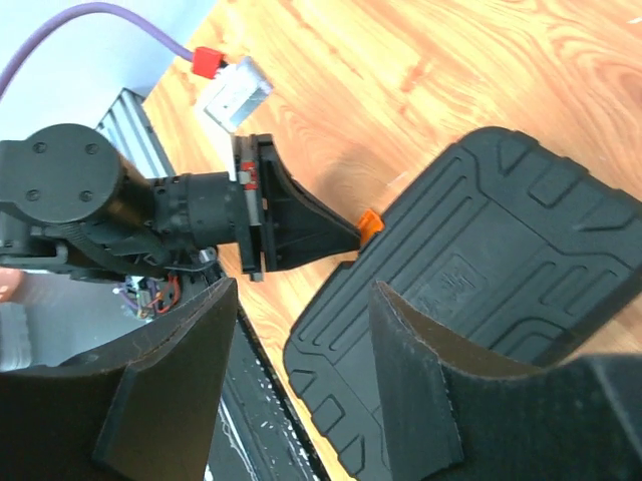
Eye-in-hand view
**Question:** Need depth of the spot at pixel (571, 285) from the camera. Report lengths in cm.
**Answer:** It's about 21.9 cm away.

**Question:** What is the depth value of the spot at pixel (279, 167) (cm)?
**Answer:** It's about 27.9 cm away.

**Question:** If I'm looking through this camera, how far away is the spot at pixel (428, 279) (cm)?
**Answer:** Approximately 26.0 cm.

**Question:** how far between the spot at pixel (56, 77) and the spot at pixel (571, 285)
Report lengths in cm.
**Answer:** Approximately 66.9 cm.

